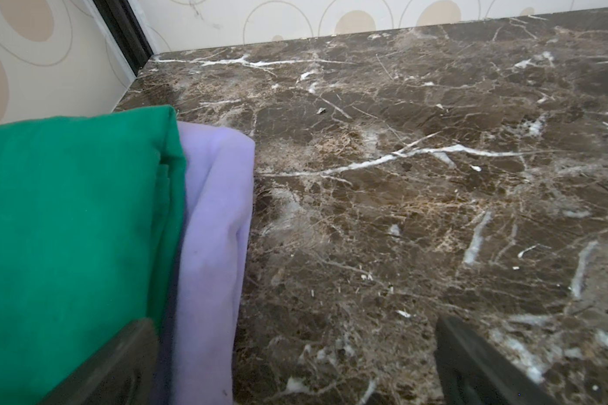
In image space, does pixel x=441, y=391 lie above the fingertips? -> No
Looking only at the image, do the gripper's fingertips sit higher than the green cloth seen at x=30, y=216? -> No
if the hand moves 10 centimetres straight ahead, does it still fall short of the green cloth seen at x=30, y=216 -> No
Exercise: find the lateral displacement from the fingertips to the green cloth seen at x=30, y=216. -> 123 millimetres to the left
